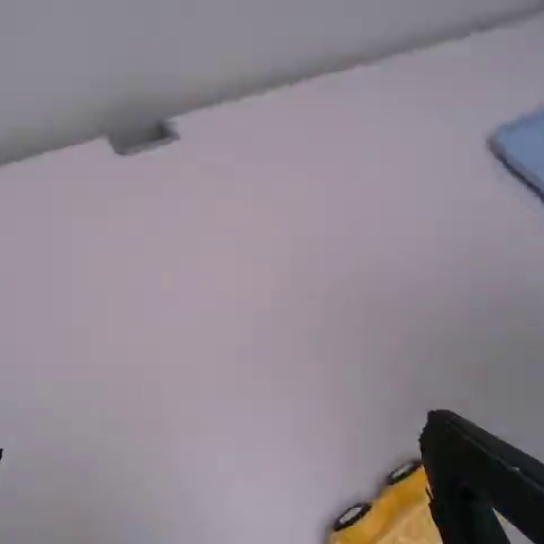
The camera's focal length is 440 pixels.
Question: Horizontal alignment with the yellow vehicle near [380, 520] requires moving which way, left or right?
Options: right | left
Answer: right

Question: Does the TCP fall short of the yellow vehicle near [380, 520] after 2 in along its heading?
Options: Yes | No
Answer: Yes

